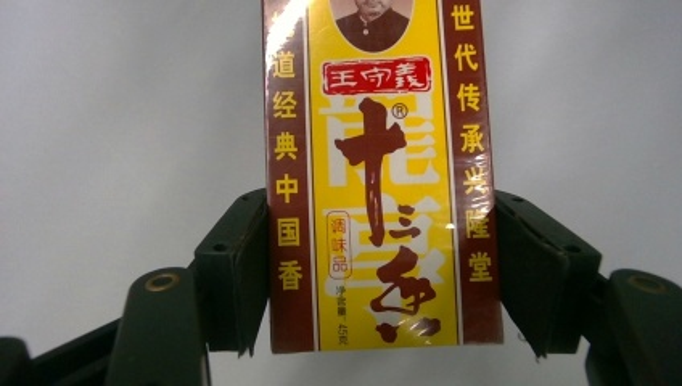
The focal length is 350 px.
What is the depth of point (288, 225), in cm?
8.0
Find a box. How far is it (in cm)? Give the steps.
Location: (385, 282)
Edges: (267, 176), (490, 170)
Span in the image = √((490 - 267)² + (176 - 170)²) = 223 px
Real span ≈ 5.2 cm
Depth = focal length · real span / span in the image = 350 · 5.2 / 223 = 8.2 cm
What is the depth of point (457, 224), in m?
0.080
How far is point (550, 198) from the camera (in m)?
0.135
